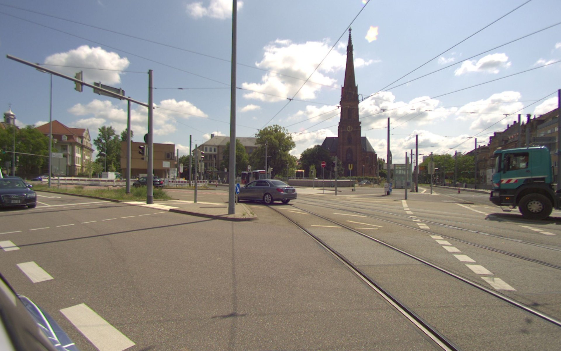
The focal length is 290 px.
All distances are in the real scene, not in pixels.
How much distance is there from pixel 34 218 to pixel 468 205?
73.9ft

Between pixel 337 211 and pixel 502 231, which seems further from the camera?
pixel 337 211

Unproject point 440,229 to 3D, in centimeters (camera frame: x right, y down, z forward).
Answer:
(474, 154, 840)

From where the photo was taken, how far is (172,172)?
46.5 metres

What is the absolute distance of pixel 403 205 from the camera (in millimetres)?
17346

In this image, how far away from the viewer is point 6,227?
9.25m

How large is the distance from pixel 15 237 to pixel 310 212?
10033mm

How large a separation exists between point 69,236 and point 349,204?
14.7 meters

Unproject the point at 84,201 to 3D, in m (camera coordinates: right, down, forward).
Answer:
(-12.16, 1.68, 18.44)

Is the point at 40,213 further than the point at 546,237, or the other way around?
the point at 40,213

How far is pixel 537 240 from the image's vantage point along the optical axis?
23.3 ft

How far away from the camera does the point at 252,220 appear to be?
32.6ft

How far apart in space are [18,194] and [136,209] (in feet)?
17.6

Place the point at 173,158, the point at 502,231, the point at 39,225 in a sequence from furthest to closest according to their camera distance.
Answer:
the point at 173,158 → the point at 39,225 → the point at 502,231

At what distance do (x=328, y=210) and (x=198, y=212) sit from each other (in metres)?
6.04

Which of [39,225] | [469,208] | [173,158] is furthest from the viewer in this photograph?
[173,158]

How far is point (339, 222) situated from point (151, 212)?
318 inches

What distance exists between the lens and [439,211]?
14485 millimetres

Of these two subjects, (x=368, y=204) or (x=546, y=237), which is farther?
(x=368, y=204)

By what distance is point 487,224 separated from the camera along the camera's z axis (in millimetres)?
9814

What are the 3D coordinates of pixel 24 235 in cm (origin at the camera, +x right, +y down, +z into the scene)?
(-689, 163, 797)

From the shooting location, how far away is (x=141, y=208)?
574 inches

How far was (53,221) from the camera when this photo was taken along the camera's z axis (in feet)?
34.5
